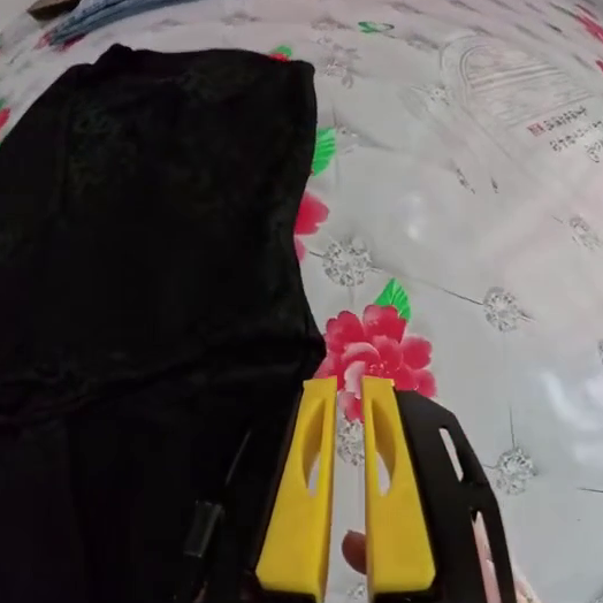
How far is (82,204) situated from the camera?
0.31m

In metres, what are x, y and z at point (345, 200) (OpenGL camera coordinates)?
(0.039, 0.094, -0.296)

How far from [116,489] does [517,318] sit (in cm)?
37.9

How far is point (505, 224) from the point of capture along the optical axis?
0.29m

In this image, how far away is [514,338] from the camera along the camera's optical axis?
0.809 feet

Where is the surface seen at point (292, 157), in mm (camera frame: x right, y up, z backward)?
(-10, 138, -301)

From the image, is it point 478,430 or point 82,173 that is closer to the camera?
point 478,430

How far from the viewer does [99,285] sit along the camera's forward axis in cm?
27.5

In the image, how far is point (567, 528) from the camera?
0.18 m

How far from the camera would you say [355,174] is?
0.31 metres

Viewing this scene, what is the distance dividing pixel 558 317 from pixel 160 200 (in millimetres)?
393

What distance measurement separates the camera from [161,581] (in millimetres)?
181

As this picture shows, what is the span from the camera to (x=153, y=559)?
187 mm

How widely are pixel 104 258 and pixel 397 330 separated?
27.6cm

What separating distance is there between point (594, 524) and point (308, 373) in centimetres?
32.5

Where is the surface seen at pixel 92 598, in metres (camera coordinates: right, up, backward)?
(-0.203, -0.246, -0.171)

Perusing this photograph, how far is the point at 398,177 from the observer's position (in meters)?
0.30

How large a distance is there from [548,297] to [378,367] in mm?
189

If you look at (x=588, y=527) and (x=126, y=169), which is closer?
(x=588, y=527)

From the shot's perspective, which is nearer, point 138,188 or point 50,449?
point 50,449

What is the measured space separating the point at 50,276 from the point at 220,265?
19.3cm
